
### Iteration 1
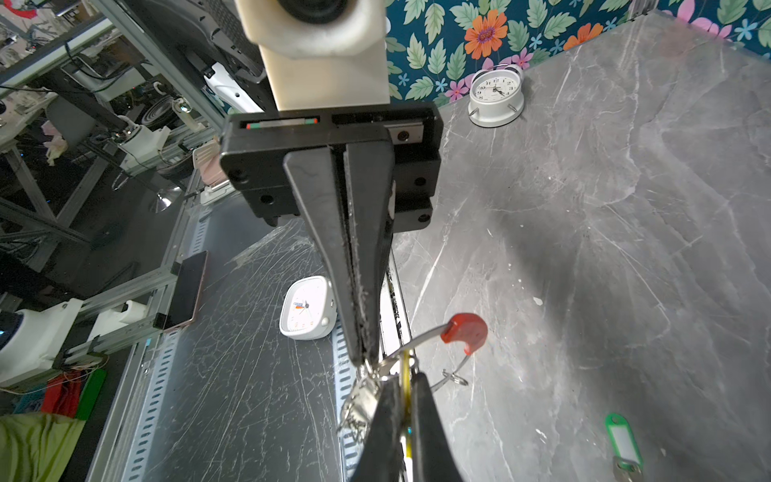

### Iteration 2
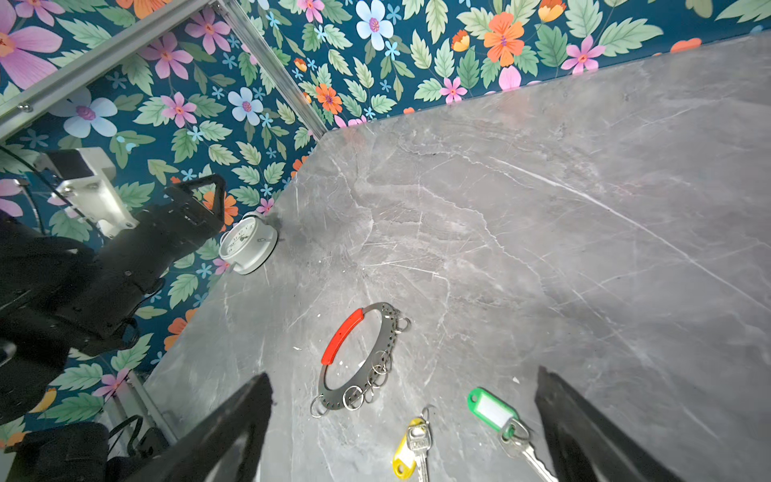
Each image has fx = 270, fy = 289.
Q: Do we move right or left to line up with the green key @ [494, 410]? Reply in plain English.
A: right
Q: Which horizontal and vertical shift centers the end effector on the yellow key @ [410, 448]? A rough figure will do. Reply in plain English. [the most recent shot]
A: 1 cm right and 20 cm down in the gripper's own frame.
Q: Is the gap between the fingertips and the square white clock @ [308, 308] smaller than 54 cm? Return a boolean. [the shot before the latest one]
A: true
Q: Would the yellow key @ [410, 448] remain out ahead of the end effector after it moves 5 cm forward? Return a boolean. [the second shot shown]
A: true
